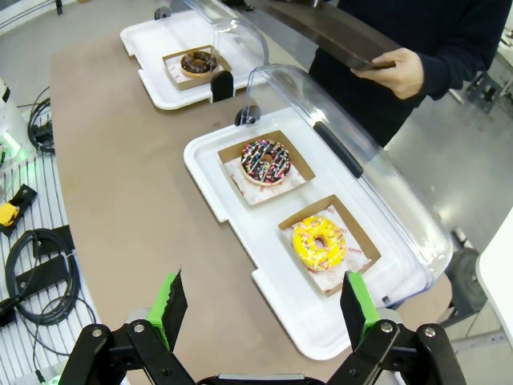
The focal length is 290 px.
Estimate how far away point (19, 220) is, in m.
0.579
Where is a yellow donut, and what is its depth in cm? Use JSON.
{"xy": [316, 228], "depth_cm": 46.8}
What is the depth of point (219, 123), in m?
0.610
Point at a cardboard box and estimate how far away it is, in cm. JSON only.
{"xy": [255, 194], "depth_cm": 52.2}
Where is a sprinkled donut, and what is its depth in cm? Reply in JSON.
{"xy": [266, 164], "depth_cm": 52.6}
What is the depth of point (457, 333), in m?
1.210
